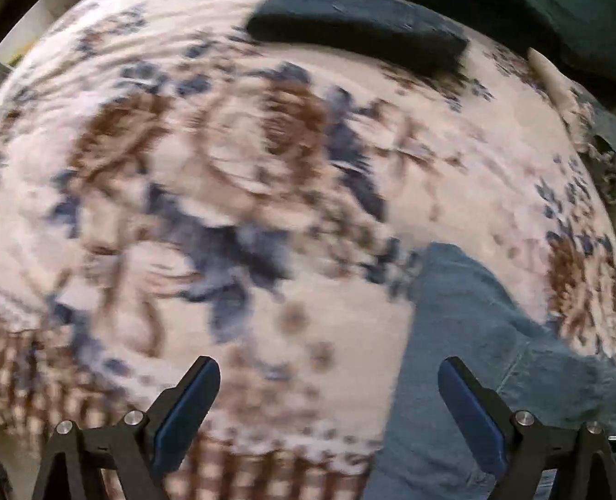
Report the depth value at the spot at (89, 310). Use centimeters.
Around 19.8 cm
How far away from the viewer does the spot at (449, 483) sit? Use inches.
Around 6.6 in
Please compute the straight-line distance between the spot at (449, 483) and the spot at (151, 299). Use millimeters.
Around 322 mm
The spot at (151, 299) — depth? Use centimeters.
Around 21.3 cm
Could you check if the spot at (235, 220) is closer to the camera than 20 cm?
No
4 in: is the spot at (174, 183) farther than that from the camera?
Yes
